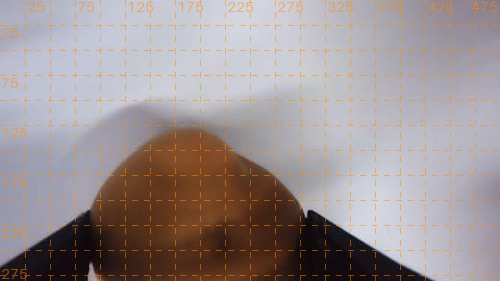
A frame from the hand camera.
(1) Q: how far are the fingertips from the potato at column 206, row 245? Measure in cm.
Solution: about 2.2 centimeters
